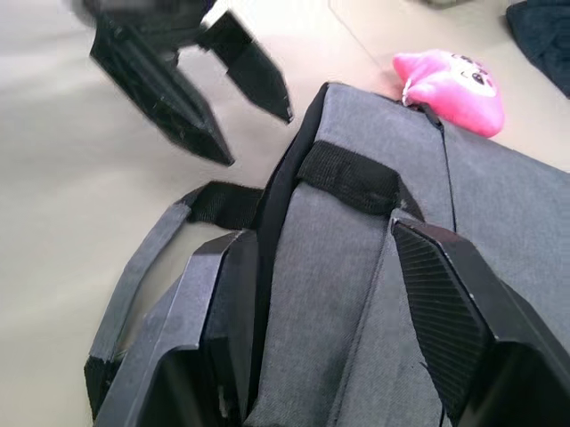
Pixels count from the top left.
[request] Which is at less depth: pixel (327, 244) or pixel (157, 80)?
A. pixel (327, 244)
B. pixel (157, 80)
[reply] B.
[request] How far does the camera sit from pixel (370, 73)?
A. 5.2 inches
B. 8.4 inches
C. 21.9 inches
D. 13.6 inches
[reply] D.
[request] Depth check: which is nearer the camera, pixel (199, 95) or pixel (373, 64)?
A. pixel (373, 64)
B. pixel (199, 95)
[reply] B.
